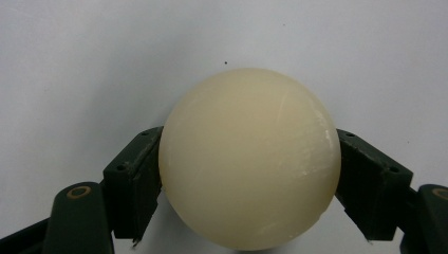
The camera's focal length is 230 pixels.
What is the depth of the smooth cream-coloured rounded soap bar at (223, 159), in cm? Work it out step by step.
True span ≈ 6.1 cm
Opposite edges: (160, 159), (339, 159)
Span in the image = 339 − 160 = 179 px
Distance = focal length × true span / span in the image = 230 × 6.1 / 179 = 7.8 cm
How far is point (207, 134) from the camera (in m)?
0.074
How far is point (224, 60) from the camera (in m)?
0.118
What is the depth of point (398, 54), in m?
0.123
